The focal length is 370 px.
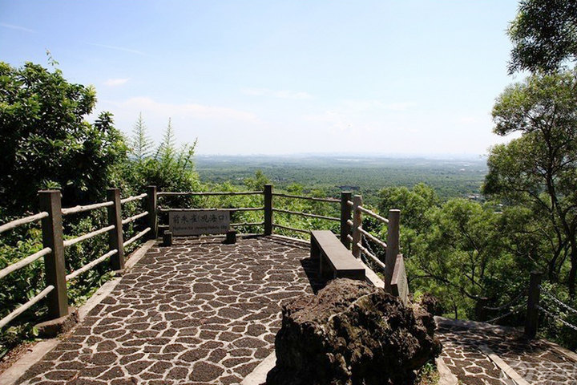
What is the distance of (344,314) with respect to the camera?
2568 mm

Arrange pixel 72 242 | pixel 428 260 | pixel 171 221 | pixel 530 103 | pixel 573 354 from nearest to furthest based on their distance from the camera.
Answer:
pixel 72 242 < pixel 573 354 < pixel 171 221 < pixel 530 103 < pixel 428 260

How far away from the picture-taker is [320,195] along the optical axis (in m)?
24.6

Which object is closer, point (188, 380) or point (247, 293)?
point (188, 380)

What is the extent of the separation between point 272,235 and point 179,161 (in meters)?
3.34

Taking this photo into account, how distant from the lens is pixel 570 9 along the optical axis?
24.6 feet

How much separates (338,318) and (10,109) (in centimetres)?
658

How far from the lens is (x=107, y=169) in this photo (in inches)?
285

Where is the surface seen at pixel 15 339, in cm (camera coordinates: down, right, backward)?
(143, -265, -358)

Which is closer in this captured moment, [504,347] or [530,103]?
[504,347]

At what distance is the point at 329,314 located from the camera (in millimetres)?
2539

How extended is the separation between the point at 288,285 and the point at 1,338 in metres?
3.45

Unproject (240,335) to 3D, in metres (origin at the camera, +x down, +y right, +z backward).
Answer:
(1.56, -0.53, -4.02)

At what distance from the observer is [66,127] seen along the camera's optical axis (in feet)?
23.2

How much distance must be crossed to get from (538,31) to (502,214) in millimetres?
8577

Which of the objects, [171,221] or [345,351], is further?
[171,221]

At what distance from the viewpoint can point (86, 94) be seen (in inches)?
292

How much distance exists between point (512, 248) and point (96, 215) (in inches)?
623

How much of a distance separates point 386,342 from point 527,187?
13.7 metres

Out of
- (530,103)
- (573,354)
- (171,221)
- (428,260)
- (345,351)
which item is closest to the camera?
(345,351)

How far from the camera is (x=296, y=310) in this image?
277cm

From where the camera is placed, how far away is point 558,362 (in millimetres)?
6020

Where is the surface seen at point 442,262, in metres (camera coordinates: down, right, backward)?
(3.99, 8.77, -20.97)
